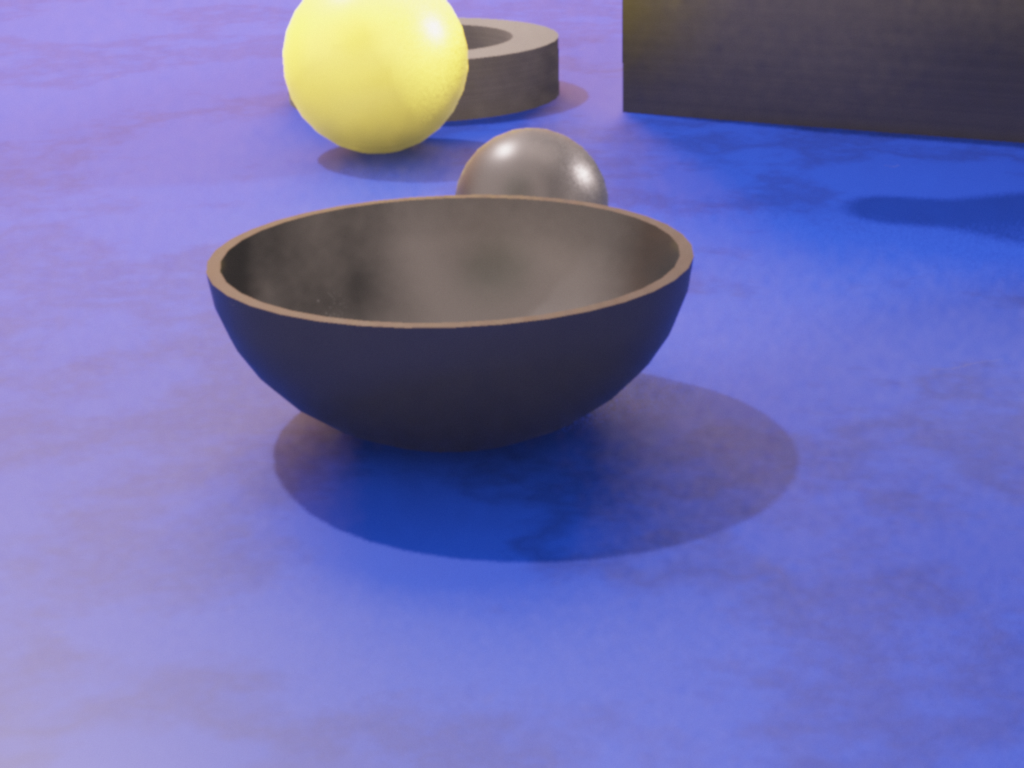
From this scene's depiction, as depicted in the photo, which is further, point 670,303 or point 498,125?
point 498,125

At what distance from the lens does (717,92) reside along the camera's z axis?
0.72 m

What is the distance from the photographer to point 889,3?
2.219 feet

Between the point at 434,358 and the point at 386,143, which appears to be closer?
the point at 434,358

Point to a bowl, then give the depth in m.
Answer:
[451,282], 0.455 m

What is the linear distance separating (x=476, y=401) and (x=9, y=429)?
0.12 m

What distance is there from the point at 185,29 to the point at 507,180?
0.53 metres

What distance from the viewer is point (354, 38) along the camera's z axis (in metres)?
0.64

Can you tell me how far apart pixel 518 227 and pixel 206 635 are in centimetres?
16.6

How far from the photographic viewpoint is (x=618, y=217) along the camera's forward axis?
1.436 ft

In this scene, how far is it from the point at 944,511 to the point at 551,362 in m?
0.08

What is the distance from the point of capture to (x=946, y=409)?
41.6 cm

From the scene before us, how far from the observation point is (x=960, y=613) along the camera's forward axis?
0.32 meters

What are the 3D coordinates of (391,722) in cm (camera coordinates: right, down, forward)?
(-1.9, 5.3, 29.1)

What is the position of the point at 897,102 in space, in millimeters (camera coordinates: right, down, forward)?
(143, -104, 686)

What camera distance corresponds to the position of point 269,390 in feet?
1.44

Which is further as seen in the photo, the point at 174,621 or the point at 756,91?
the point at 756,91

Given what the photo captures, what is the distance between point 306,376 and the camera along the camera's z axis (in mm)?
374
